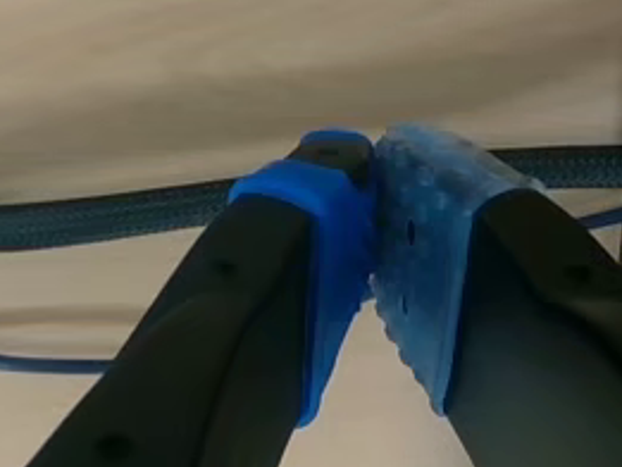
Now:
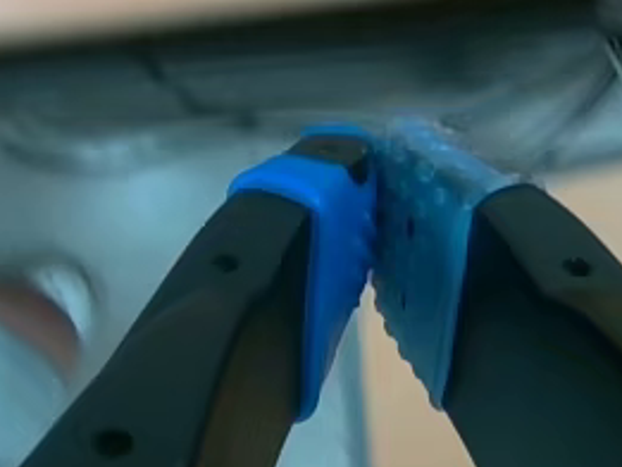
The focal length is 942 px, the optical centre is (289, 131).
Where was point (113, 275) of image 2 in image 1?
out of view
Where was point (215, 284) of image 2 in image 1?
on the gripper
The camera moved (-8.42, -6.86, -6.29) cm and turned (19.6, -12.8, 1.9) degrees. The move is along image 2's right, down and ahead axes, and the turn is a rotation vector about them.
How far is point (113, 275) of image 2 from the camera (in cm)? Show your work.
Same point in image 1: out of view, so can't triangulate
Depth ≈ 110.9 cm
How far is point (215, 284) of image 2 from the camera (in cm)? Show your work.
Same point in image 1: it moves with the camera, so can't triangulate
Depth ≈ 8.7 cm
